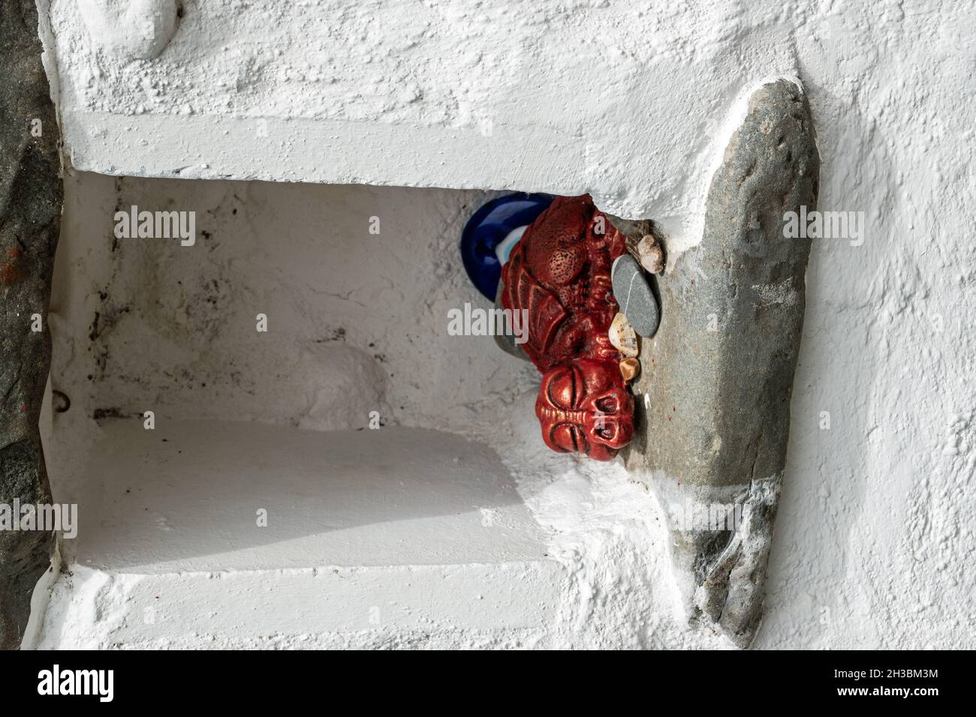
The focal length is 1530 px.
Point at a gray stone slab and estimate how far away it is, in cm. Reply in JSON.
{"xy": [731, 365], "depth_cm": 72.6}
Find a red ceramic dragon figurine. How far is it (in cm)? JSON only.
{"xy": [573, 327], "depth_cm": 81.6}
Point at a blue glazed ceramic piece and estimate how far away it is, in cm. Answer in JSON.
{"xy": [497, 236], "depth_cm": 90.8}
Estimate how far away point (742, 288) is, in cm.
71.7
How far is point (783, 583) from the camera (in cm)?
77.9
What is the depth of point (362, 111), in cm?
68.5
